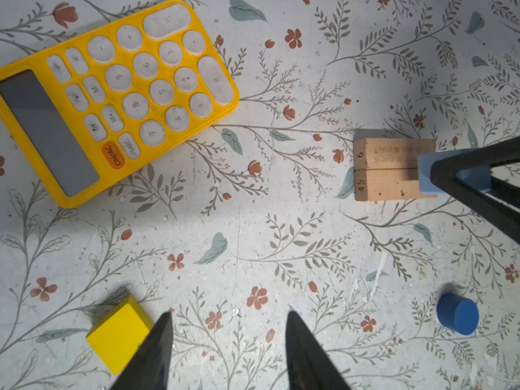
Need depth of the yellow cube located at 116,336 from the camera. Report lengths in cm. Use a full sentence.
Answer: The yellow cube located at 116,336 is at a depth of 15.4 cm.
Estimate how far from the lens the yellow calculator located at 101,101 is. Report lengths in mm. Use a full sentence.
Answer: Along the camera's viewing axis, the yellow calculator located at 101,101 is 157 mm out.
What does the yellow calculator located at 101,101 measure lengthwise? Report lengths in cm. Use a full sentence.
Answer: Judging from the image, the yellow calculator located at 101,101 is about 14.0 cm long.
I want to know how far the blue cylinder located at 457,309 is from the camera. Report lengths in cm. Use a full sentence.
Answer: In camera coordinates, the blue cylinder located at 457,309 has a depth of 21.9 cm.
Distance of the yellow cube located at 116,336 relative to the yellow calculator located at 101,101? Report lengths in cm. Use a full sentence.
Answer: The yellow calculator located at 101,101 and the yellow cube located at 116,336 sit about 13.8 cm from each other.
